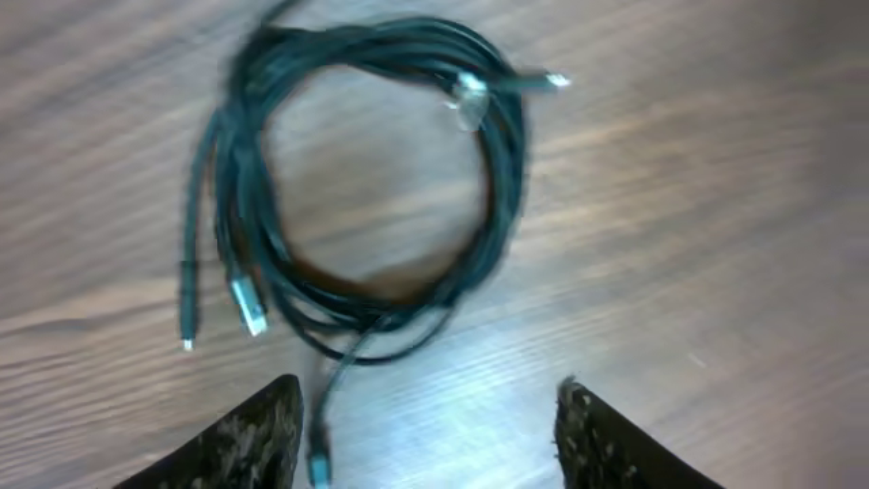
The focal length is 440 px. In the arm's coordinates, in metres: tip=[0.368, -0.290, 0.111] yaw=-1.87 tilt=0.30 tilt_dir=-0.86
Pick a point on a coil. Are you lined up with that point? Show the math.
Coil: at (367, 177)
Spot straight below the gripper: (392, 268)
Error right in the picture ≈ -0.011 m
Error up in the picture ≈ 0.043 m
Picture right, in the arm's axes = (cos(yaw), sin(yaw)) = (cos(-1.87), sin(-1.87)) = (-0.295, -0.956)
Picture up, in the arm's axes = (-sin(yaw), cos(yaw)) = (0.956, -0.295)
Move = error right · picture right + error up · picture up = -0.011 · (-0.295, -0.956) + 0.043 · (0.956, -0.295) = (0.044, -0.002) m
New position = tip + move = (0.368, -0.290) + (0.044, -0.002) = (0.412, -0.292) m
Distance to move = √(0.044² + (-0.002)²) = 0.044 m
Lined up (within 0.02 m)? 0.044 ≥ 0.02, so no
